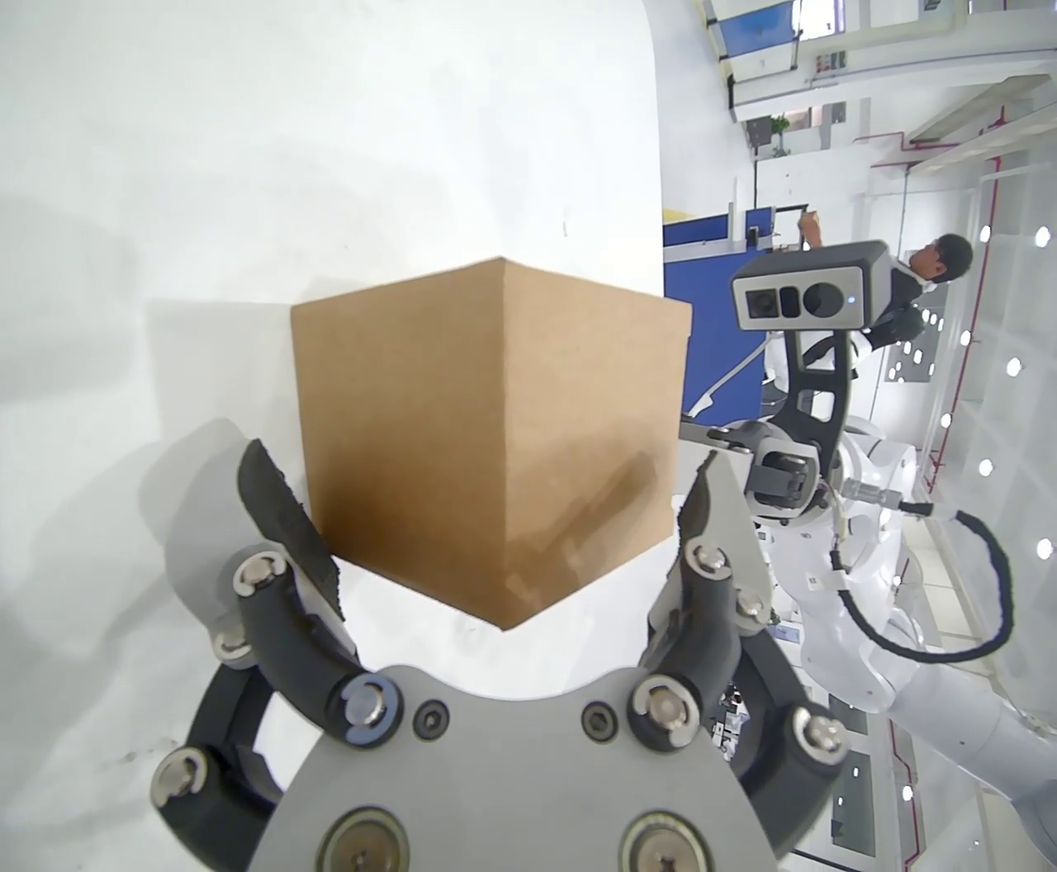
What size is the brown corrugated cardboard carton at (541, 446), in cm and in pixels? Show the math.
Real size ≈ 12.7 cm
Opposite edges: (301, 425), (674, 459)
Apparent size = √((674 - 301)² + (459 - 425)²) = 375 px
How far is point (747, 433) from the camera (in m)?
0.189
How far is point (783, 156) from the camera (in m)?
5.603
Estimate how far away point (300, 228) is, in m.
0.120
